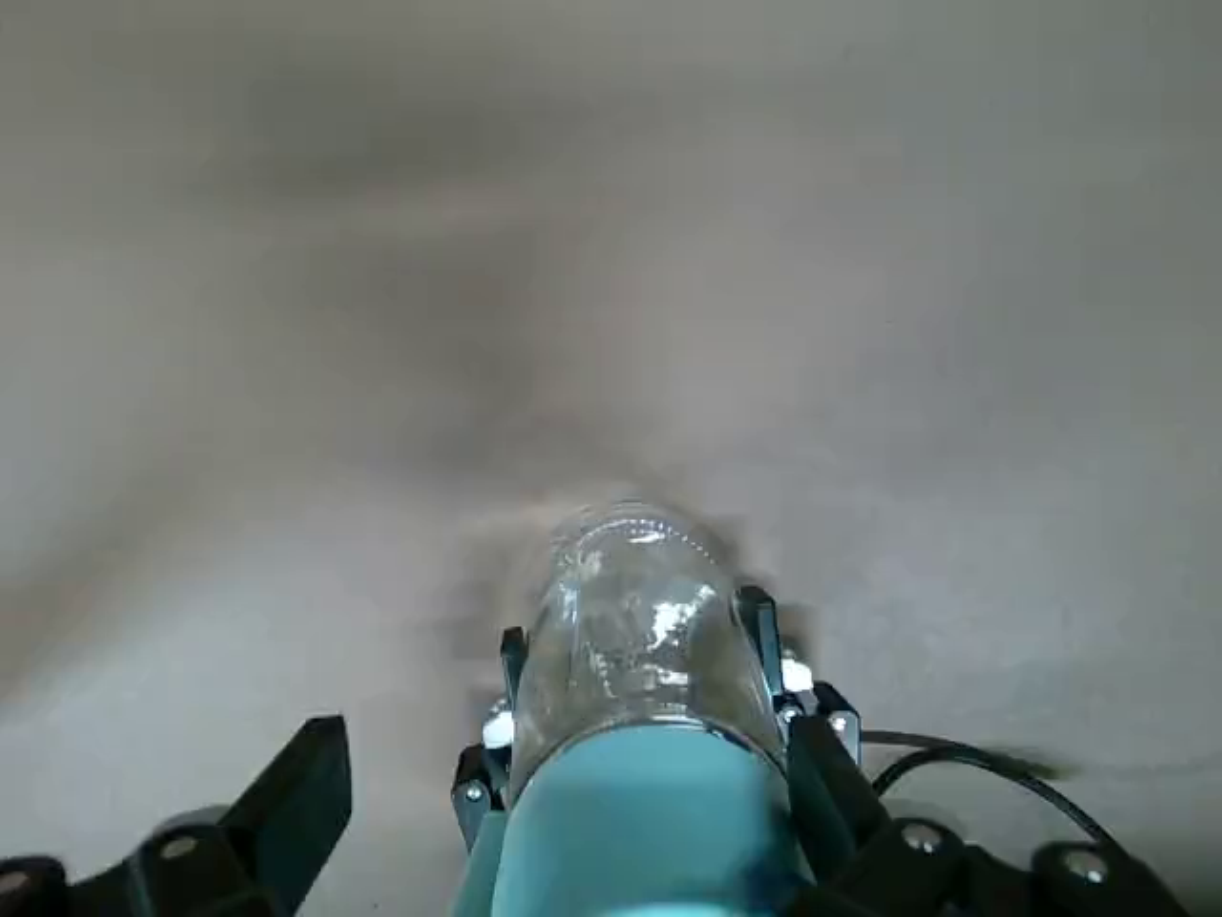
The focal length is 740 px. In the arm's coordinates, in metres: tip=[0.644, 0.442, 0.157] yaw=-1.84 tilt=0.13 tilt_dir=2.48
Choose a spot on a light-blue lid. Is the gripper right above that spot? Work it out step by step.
Light-blue lid: pixel (640, 824)
Where the gripper would land: (607, 535)
Offset right in the picture ≈ 0.015 m
Offset up in the picture ≈ -0.008 m
Picture right, in the arm's axes = (cos(yaw), sin(yaw)) = (cos(-1.84), sin(-1.84)) = (-0.266, -0.964)
Picture up, in the arm's axes = (-sin(yaw), cos(yaw)) = (0.964, -0.266)
Move = offset right × picture right + offset up × picture up = 0.015 × (-0.266, -0.964) + (-0.008) × (0.964, -0.266) = (-0.012, -0.012) m
New position = tip + move = (0.644, 0.442) + (-0.012, -0.012) = (0.632, 0.430) m
Length of the move = √((-0.012)² + (-0.012)²) = 0.017 m
Lined up (within 0.02 m)? 0.017 < 0.02, so yes
